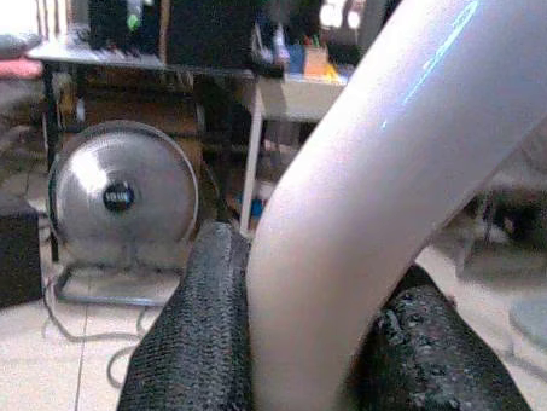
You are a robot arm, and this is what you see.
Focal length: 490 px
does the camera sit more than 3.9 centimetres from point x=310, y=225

yes

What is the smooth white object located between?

The two dark, textured gripper fingers.

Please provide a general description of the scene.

The photo shows an indoor room with a pale tiled floor, viewed past dark, textured gripper fingers that hold a smooth, bent white object. In the background, a round metal floor fan stands near tables that carry various items. Cables lie across the floor.

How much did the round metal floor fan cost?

The photo cannot show its price.

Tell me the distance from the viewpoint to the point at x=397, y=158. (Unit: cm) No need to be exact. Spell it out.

six centimetres

